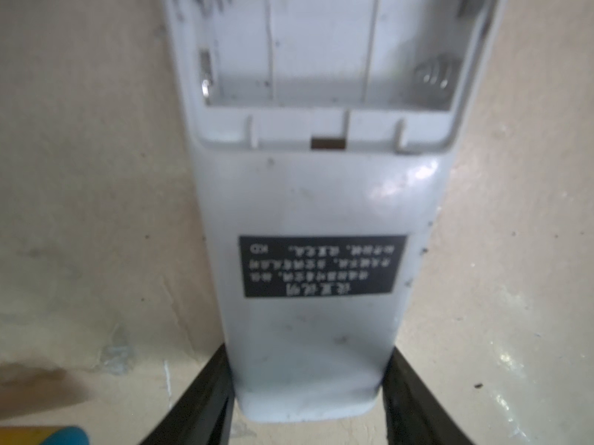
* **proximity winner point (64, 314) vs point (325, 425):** Point (64, 314).
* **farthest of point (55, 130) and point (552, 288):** Point (552, 288).
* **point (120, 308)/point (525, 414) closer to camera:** Point (120, 308).
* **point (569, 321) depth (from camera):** 10.2 cm.
